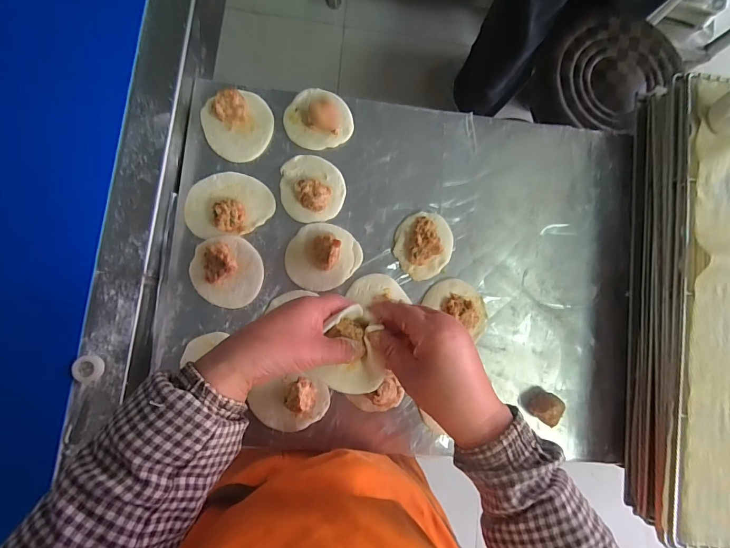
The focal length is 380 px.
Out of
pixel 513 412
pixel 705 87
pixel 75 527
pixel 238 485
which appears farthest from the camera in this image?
pixel 705 87

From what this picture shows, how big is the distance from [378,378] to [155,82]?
45.6cm

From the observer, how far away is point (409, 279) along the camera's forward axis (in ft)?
1.720

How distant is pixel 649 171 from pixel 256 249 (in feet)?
1.891

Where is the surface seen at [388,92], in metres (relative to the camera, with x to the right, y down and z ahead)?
(0.086, -0.669, 1.384)

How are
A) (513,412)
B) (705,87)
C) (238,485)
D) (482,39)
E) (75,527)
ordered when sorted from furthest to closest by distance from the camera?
(482,39), (705,87), (238,485), (513,412), (75,527)

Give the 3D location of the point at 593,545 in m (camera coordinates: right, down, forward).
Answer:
(0.162, 0.192, 0.266)

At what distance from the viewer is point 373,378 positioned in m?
0.345

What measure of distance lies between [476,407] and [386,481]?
183mm

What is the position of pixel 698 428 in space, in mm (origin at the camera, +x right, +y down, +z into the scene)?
(397, 184, 448)

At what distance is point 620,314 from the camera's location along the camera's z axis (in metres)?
0.545

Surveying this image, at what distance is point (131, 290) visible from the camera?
457 mm

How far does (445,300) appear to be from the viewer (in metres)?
0.516

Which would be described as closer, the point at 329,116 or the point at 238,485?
the point at 238,485

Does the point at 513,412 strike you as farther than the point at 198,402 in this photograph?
Yes

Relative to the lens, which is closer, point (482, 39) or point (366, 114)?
point (366, 114)

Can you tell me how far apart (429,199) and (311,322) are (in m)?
0.306

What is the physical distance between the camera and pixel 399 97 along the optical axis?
1.396m

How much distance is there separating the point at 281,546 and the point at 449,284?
0.374 m

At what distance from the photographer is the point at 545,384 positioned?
1.739ft

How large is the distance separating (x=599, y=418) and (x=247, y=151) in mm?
624

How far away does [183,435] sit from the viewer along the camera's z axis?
0.817ft

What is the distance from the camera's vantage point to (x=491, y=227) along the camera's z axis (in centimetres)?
54.5
